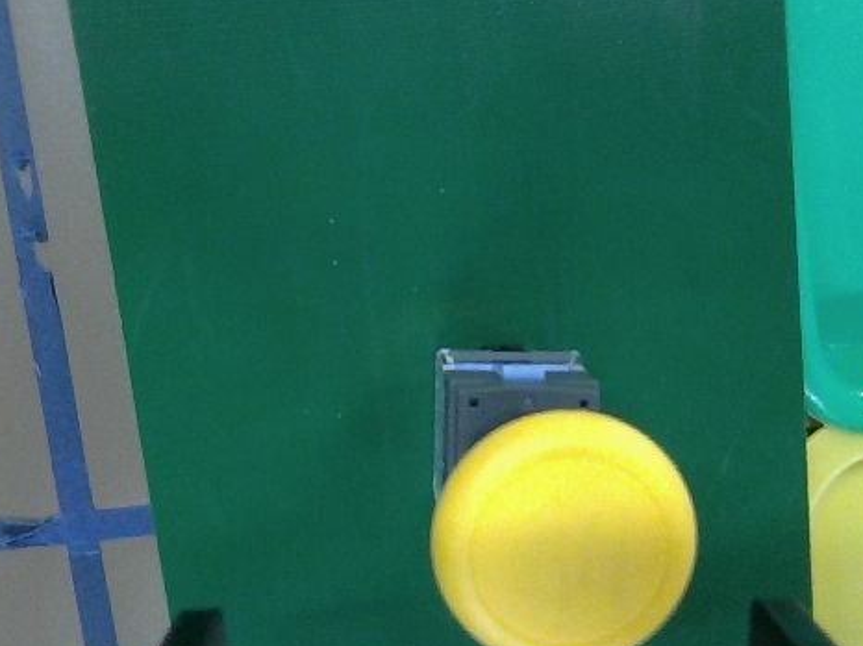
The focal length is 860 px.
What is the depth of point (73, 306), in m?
0.26
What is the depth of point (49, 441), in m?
0.26
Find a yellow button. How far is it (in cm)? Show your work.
Pixel: (565, 535)
Edge pixels: (432, 540), (695, 540)
Size in the image = 695 - 432 = 263 px
True size ≈ 4.2 cm
Depth = focal length · true size / size in the image = 860 · 4.2 / 263 = 13.7 cm
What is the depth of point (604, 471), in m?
0.13
